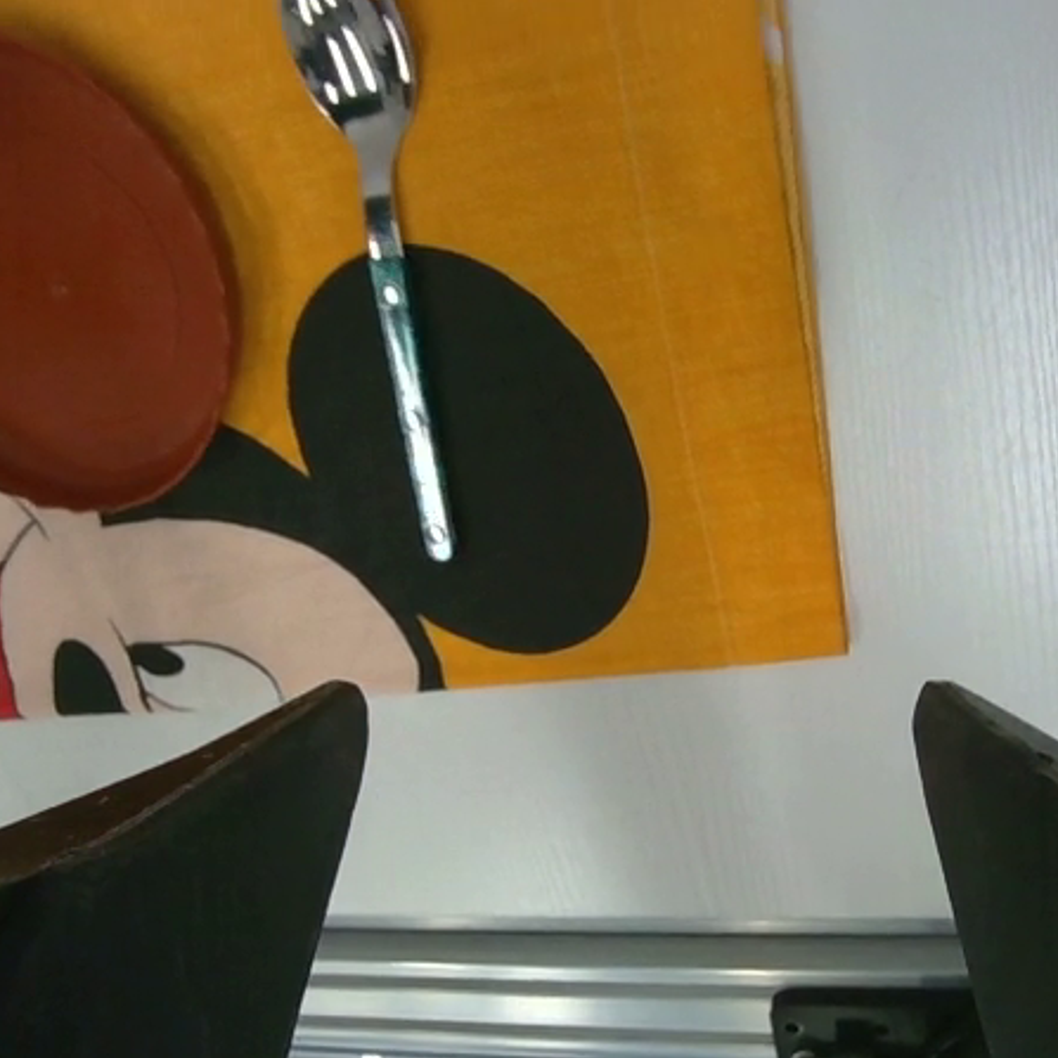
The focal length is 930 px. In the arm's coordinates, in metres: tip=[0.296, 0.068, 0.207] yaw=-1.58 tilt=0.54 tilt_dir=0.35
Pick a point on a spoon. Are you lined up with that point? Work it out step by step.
Spoon: at (353, 53)
Where the gripper would land: (755, 432)
Error right in the image: about -0.129 m
Error up in the image: about 0.118 m
Image right, in the arm's axes = (cos(yaw), sin(yaw)) = (cos(-1.58), sin(-1.58)) = (-0.009, -1.000)
Image up, in the arm's axes = (-sin(yaw), cos(yaw)) = (1.000, -0.009)
Move = error right * image right + error up * image up = -0.129 * (-0.009, -1.000) + 0.118 * (1.000, -0.009) = (0.119, 0.128) m
Target = tip + move = (0.296, 0.068) + (0.119, 0.128) = (0.415, 0.196) m
Length of the move = sqrt(0.119^2 + 0.128^2) = 0.175 m
Lined up (within 0.02 m)? 0.175 >= 0.02, so no
